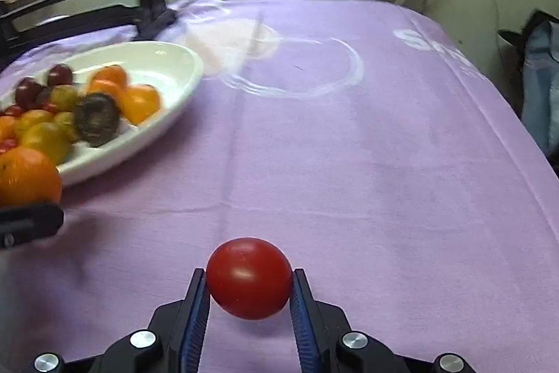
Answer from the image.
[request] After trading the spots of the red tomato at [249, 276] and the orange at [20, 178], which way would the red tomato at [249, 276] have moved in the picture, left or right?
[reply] left
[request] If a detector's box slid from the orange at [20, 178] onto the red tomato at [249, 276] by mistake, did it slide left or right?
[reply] right
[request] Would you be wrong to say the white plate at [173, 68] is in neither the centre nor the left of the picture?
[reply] yes
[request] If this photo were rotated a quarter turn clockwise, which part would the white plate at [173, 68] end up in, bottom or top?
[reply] top
